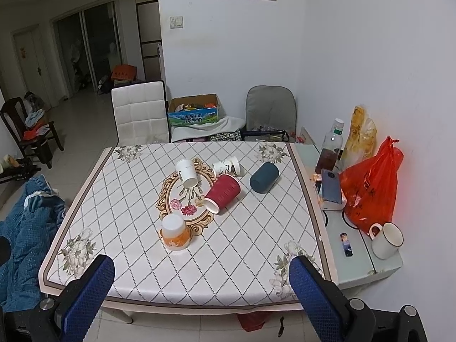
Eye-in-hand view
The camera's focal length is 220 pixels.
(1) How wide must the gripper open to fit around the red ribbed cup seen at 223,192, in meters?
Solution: roughly 0.080 meters
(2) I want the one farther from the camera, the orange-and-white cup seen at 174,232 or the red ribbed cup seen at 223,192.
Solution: the red ribbed cup
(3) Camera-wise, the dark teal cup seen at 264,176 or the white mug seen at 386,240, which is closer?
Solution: the white mug
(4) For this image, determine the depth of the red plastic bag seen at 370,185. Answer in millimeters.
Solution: roughly 559 millimeters
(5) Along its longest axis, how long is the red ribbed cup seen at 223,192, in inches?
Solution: roughly 5.3 inches
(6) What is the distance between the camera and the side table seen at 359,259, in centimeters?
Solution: roughly 54.2 centimeters
